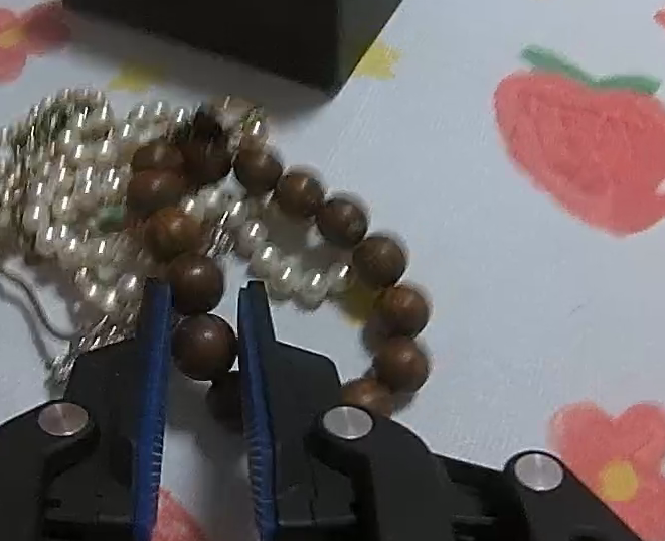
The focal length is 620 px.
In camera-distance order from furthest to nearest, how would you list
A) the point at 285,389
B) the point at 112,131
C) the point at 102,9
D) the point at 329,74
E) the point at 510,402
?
the point at 102,9
the point at 329,74
the point at 112,131
the point at 510,402
the point at 285,389

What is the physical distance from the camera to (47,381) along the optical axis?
142 millimetres

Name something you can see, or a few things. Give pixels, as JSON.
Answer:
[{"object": "wooden bracelet", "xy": [289, 236]}]

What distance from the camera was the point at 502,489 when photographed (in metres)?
0.079

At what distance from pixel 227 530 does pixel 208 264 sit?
0.060 meters

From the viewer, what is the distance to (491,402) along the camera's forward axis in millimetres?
147

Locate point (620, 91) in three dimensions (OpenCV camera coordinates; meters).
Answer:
(0.112, -0.061, 0.210)

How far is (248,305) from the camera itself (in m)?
0.114

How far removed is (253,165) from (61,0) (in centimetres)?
15.0

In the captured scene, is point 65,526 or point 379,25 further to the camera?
point 379,25

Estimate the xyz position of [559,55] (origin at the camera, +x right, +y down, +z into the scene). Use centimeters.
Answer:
(9.1, -7.7, 22.0)

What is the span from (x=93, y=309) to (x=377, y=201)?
3.32 inches

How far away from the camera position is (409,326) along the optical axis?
0.148 metres

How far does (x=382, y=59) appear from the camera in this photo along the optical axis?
213mm

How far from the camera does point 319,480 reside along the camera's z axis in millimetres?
78

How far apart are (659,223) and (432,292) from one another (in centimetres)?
8.2

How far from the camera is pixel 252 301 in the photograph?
11.6cm

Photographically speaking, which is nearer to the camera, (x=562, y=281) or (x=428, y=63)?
(x=562, y=281)
